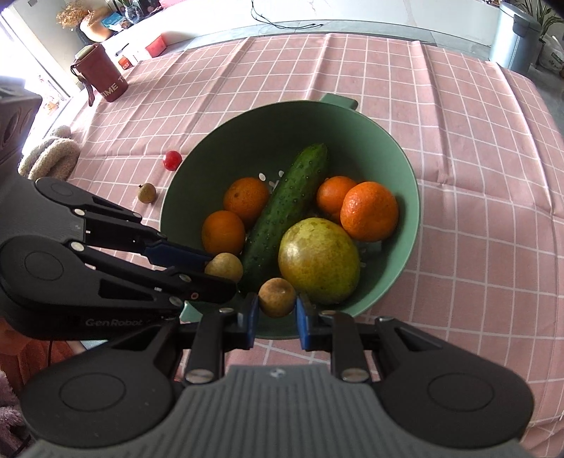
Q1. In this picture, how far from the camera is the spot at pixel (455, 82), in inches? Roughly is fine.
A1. 11 in from the camera.

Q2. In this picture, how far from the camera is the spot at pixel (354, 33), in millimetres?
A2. Close to 1041 mm.

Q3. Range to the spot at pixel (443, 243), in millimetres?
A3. Close to 211 mm.

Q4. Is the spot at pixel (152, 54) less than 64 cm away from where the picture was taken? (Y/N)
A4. N.

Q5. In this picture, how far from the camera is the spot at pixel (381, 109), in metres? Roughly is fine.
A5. Around 0.29 m.

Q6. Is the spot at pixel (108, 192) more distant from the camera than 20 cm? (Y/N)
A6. Y.

